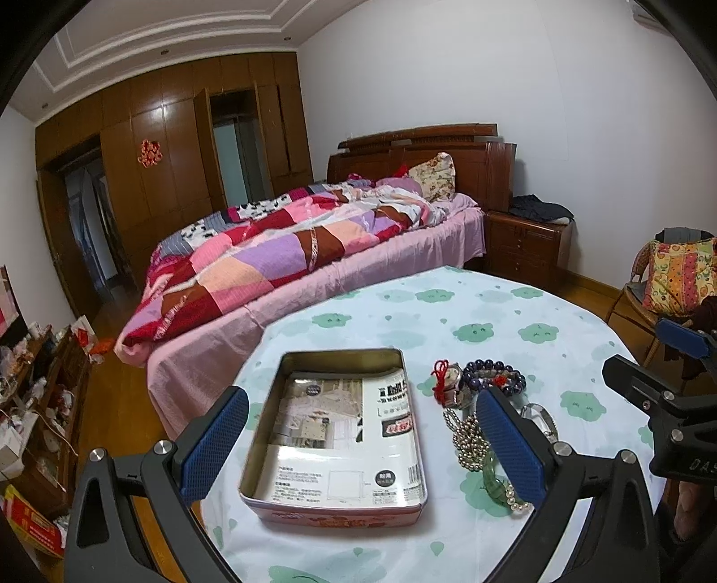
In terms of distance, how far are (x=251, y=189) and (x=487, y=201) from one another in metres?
3.17

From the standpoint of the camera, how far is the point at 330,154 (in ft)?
9.83

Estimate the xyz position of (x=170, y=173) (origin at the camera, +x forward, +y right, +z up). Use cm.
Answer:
(224.6, -211.9, 151.0)

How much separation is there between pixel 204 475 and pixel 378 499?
0.629 ft

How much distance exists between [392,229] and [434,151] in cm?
99.6

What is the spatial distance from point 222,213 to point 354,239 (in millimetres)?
1355

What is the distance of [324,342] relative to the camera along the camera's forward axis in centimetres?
41.7

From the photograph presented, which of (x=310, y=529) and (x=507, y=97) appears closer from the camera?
(x=310, y=529)

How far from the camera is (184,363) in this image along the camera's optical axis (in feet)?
2.38

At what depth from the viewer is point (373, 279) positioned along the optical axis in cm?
113.4

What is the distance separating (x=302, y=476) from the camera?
0.743ft

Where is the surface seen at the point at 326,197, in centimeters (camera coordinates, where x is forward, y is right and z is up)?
(150.5, -20.1, 64.6)

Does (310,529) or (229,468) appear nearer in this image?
(310,529)

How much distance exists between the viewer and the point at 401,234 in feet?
4.37

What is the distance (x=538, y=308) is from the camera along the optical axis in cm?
41.0

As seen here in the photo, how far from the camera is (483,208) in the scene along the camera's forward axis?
1633 millimetres

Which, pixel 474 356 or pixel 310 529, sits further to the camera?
pixel 474 356

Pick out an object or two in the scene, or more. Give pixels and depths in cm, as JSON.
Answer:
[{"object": "paper", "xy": [345, 431], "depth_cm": 27.7}]
